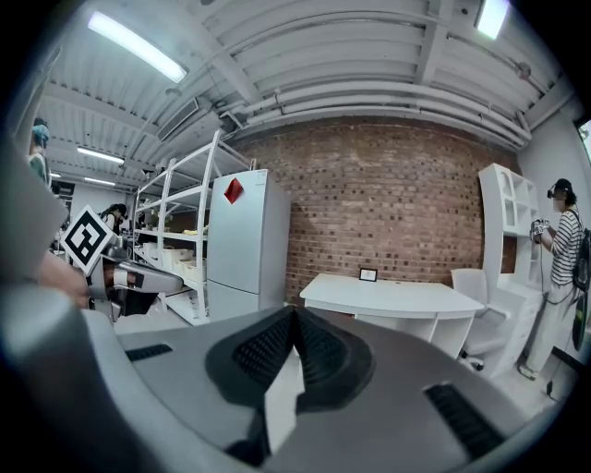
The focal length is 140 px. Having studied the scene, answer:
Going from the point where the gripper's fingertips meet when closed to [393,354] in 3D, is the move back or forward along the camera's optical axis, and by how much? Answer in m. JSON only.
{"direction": "back", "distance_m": 0.064}

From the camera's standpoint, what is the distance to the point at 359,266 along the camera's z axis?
124.3cm

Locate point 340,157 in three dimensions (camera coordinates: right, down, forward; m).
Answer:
(0.439, -0.850, 1.319)

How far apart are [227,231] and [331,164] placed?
1196 mm

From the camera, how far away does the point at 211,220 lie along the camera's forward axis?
100.0 cm

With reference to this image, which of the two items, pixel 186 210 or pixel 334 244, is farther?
pixel 186 210

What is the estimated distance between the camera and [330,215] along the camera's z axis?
4.404 feet

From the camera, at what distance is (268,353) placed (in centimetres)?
7.1

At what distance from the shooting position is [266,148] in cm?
160.7

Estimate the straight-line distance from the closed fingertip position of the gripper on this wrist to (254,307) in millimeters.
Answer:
927

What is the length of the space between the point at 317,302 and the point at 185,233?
129.0cm

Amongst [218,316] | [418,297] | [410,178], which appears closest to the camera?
[418,297]

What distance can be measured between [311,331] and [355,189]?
1410 millimetres

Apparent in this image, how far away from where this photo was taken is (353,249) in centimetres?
126.8

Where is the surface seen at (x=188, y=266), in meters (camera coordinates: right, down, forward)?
(-1.001, 0.262, 1.062)

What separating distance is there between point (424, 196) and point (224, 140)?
2.840 metres

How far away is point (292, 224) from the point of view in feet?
4.789

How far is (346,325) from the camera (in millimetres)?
78

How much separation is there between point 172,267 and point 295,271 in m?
1.392

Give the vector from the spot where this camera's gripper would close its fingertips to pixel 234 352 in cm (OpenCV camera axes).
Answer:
(-2.0, -0.5, -6.1)

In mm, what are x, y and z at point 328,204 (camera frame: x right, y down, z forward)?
(295, -331, 1350)

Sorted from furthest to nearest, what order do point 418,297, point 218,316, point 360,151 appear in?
point 360,151 > point 218,316 > point 418,297

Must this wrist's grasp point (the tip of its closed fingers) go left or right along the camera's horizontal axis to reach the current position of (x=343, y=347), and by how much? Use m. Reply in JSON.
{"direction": "right", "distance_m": 0.030}

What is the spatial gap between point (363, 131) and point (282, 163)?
1005 mm

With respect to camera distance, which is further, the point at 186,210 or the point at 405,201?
the point at 186,210

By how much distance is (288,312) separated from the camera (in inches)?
3.93
